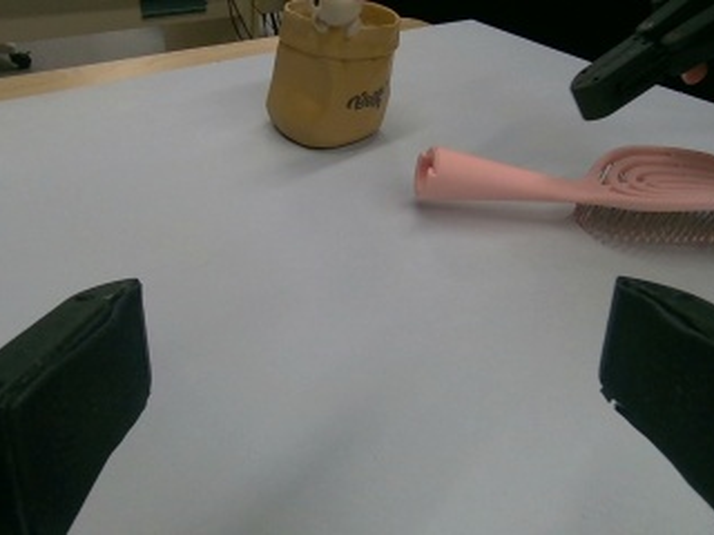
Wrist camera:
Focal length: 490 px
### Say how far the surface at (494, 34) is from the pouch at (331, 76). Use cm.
42 cm.

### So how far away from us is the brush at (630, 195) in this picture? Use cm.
28 cm.

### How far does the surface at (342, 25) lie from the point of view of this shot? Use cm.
27 cm.

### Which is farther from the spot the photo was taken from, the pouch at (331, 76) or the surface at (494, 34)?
The surface at (494, 34).

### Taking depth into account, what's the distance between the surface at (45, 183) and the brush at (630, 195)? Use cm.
32 cm.

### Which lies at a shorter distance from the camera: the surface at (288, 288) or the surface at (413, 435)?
The surface at (413, 435).

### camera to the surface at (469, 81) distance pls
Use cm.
47 cm.

